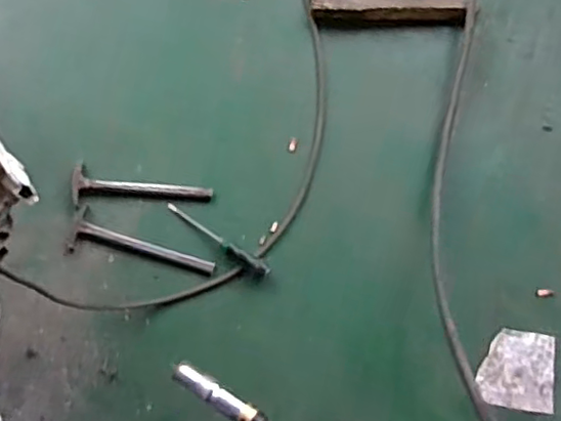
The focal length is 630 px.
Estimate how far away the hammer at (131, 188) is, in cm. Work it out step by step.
Edges: (71, 193), (213, 190)
Physical span parallel to the image plane ≈ 30.7 cm
Span in pixels = √((213 − 71)² + (193 − 190)²) = 142 px
Depth = focal length × physical span / span in pixels = 630 × 30.7 / 142 = 136.2 cm
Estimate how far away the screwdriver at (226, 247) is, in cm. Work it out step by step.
Edges: (166, 206), (269, 272)
Physical span parallel to the image plane ≈ 25.3 cm
Span in pixels = √((269 − 166)² + (272 − 206)²) = 122 px
Depth = focal length × physical span / span in pixels = 630 × 25.3 / 122 = 130.6 cm
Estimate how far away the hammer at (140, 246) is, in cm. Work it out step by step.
Edges: (74, 217), (211, 276)
Physical span parallel to the image plane ≈ 31.4 cm
Span in pixels = √((211 − 74)² + (276 − 217)²) = 149 px
Depth = focal length × physical span / span in pixels = 630 × 31.4 / 149 = 132.8 cm
